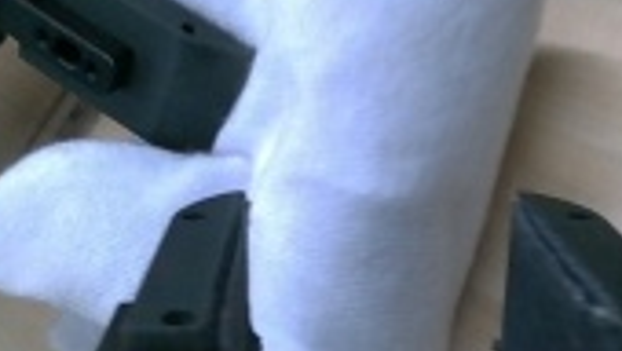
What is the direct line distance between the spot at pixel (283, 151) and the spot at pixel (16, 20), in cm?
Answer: ~5.1 centimeters.
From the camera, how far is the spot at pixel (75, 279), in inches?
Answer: ~5.2 inches.
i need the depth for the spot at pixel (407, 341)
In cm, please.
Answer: ~12.6 centimeters.
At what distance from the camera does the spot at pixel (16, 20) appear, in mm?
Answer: ~134 millimeters.
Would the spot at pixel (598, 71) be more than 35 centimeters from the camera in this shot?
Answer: Nope.
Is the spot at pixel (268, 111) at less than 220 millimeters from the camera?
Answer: Yep.
